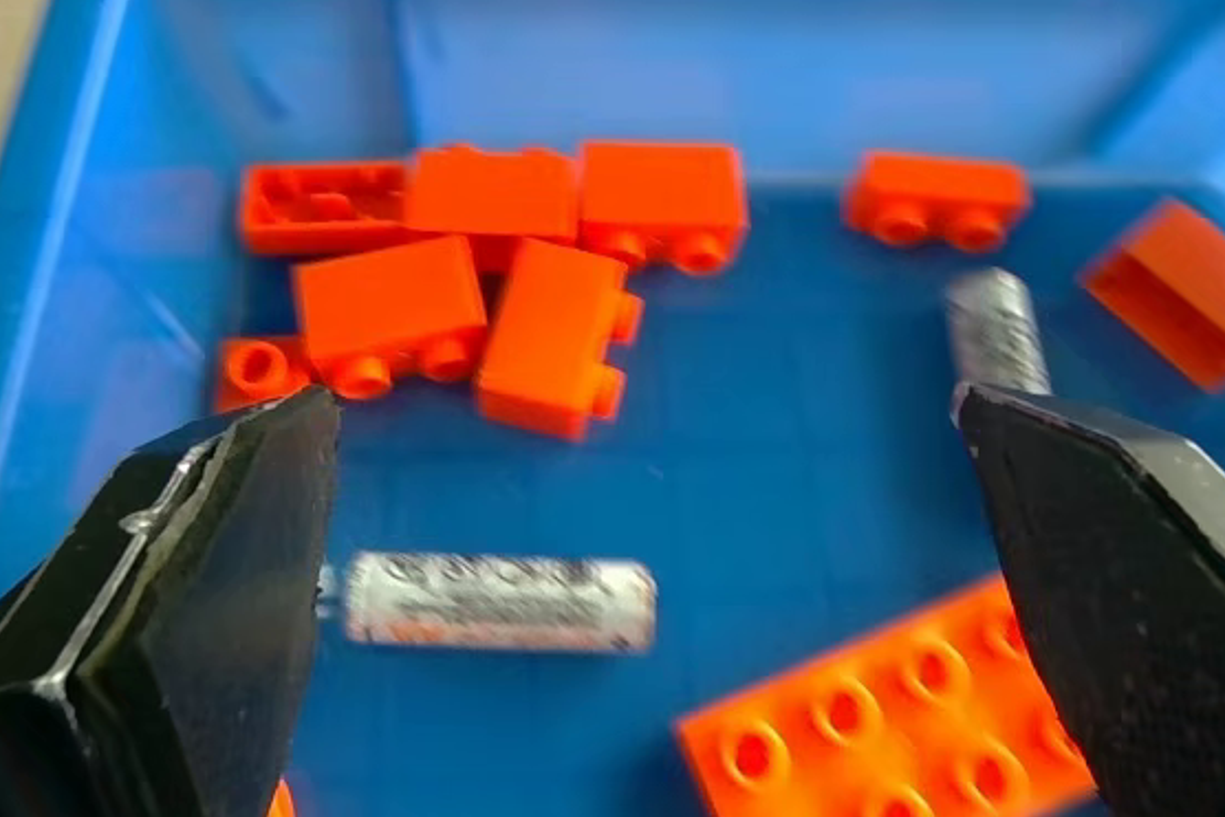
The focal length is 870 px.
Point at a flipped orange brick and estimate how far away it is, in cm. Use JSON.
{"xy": [545, 379], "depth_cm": 14.4}
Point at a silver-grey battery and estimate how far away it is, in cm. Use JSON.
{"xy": [994, 340], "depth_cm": 15.6}
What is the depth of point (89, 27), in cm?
12.6
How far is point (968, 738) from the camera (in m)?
0.12
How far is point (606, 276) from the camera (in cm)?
15.4
